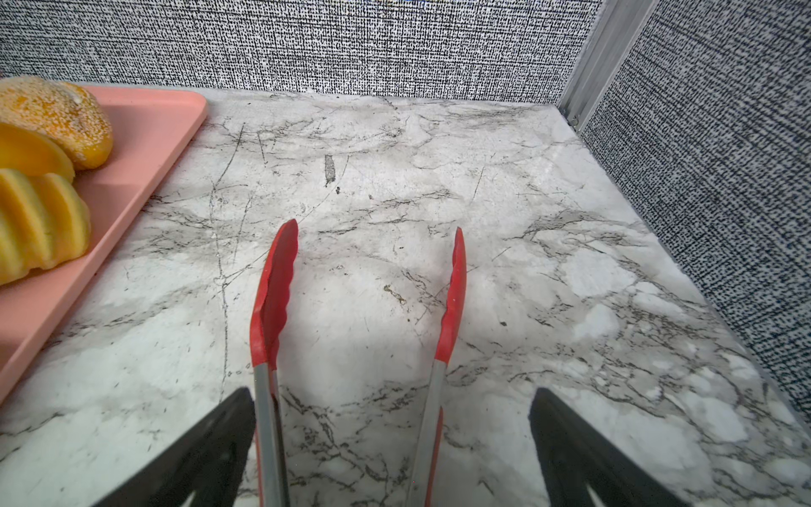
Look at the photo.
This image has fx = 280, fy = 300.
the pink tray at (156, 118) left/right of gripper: Left.
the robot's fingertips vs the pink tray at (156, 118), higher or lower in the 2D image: Lower.
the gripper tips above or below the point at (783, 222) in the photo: Below.
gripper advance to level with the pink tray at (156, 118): 26.4 centimeters.
